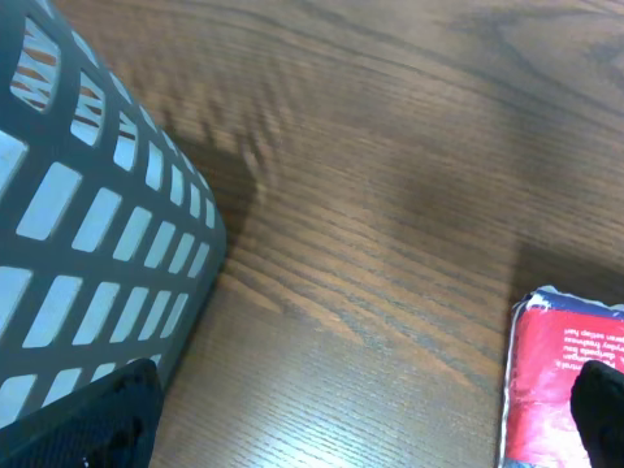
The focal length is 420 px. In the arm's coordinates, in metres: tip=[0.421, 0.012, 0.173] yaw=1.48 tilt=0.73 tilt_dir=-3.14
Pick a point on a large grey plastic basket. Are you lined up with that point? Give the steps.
Large grey plastic basket: pixel (86, 226)
Spot straight below the gripper: (387, 363)
Offset right in the picture ≈ -0.104 m
Offset up in the picture ≈ 0.049 m
Picture right, in the arm's axes = (cos(yaw), sin(yaw)) = (cos(1.48), sin(1.48)) = (0.091, 0.996)
Picture up, in the arm's axes = (-sin(yaw), cos(yaw)) = (-0.996, 0.091)
Move = offset right · picture right + offset up · picture up = -0.104 · (0.091, 0.996) + 0.049 · (-0.996, 0.091) = (-0.058, -0.099) m
Target = tip + move = (0.421, 0.012) + (-0.058, -0.099) = (0.363, -0.087) m
Distance to move = √((-0.058)² + (-0.099)²) = 0.115 m
Lined up (within 0.02 m)? 0.115 ≥ 0.02, so no
